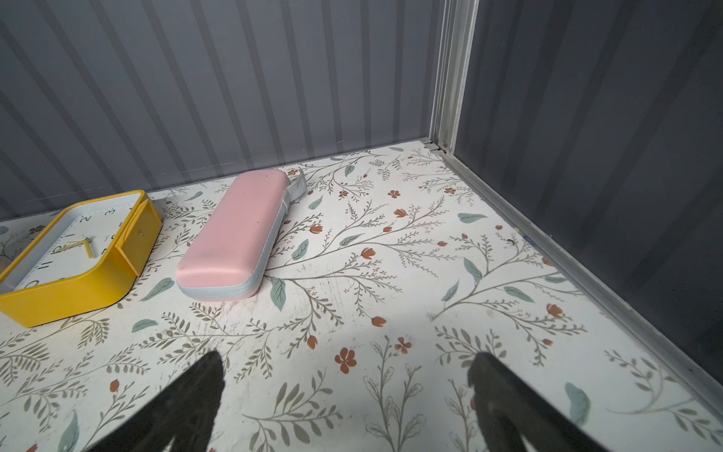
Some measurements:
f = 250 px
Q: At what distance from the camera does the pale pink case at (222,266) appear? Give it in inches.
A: 8.8 inches.
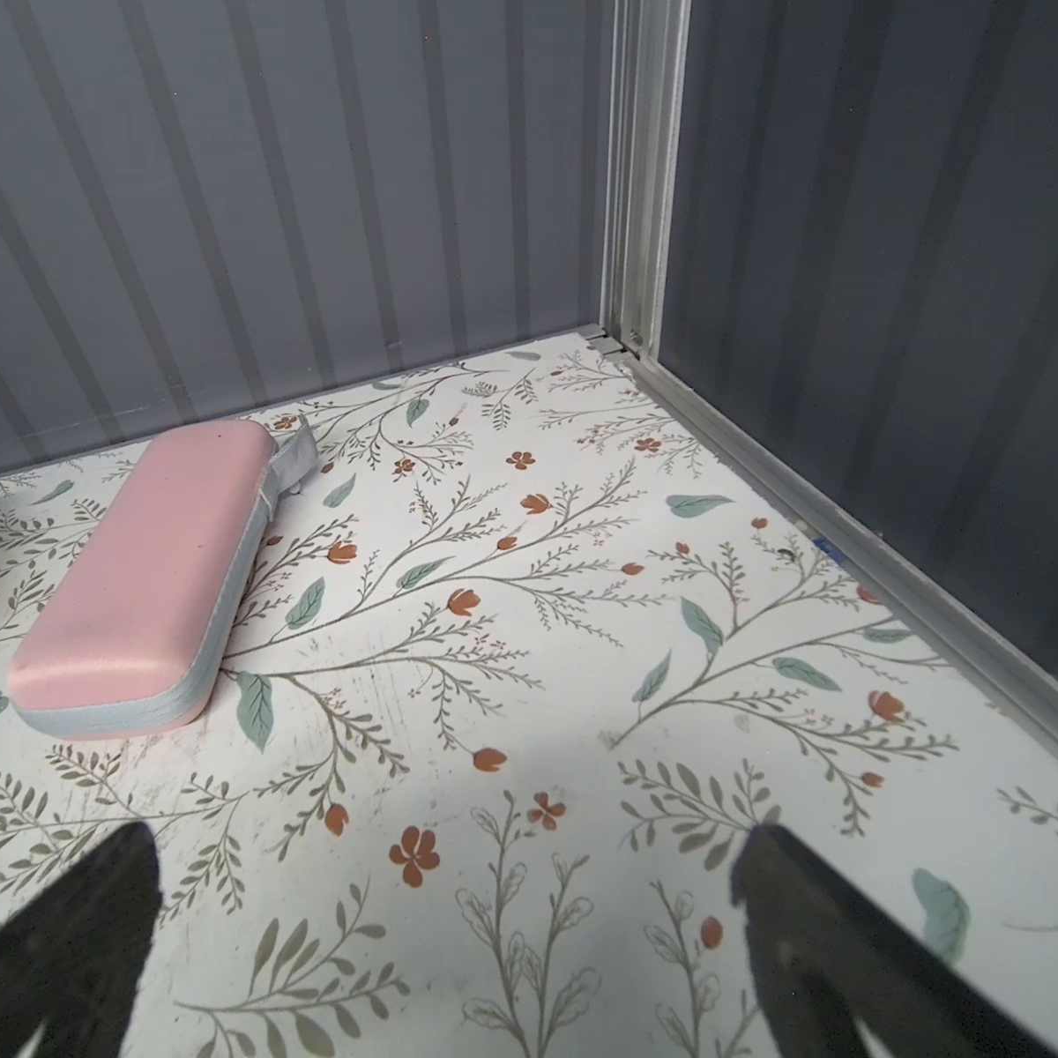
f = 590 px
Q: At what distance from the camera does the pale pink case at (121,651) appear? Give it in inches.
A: 8.8 inches.
